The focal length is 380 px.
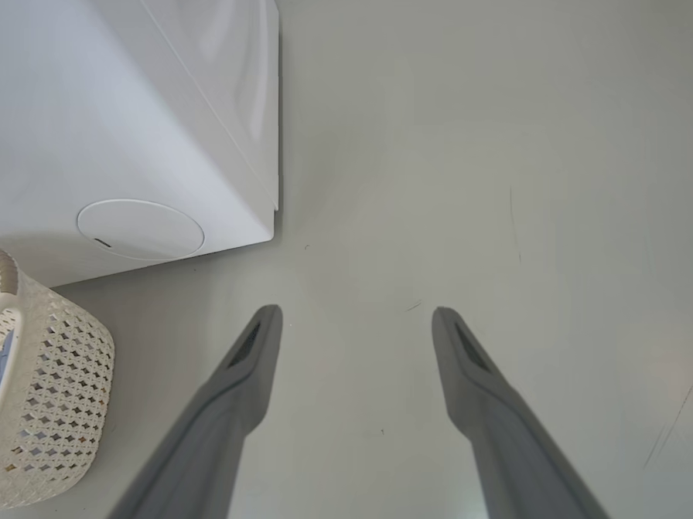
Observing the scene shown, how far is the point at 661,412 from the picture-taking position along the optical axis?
260 mm

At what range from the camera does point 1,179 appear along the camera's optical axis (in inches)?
10.62

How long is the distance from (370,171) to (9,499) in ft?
1.368

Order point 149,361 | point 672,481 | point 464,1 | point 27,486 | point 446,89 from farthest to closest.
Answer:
point 464,1, point 446,89, point 149,361, point 27,486, point 672,481

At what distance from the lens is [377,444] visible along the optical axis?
0.299m

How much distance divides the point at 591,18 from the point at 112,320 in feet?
2.104

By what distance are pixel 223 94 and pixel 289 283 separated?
18.1 centimetres

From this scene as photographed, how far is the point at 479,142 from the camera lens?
1.287 ft

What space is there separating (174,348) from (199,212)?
0.150m

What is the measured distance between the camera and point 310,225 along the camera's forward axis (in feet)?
1.317

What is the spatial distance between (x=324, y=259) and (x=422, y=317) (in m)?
0.113

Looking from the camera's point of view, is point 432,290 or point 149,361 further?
point 149,361

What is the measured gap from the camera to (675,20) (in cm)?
39.2

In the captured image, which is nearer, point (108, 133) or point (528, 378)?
point (108, 133)

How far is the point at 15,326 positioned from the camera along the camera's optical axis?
0.284 m

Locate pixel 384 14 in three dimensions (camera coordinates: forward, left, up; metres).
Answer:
(0.521, -0.053, 0.344)

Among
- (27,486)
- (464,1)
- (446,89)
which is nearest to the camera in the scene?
(27,486)

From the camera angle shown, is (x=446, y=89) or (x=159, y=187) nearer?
(x=159, y=187)

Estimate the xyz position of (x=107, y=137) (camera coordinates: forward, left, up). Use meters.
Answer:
(0.246, 0.157, 0.081)

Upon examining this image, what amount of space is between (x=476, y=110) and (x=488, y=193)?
10.9 centimetres

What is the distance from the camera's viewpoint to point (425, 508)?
27.3 cm

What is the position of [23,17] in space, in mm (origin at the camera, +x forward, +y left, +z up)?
(175, 157, 118)

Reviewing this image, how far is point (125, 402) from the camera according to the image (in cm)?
37.1
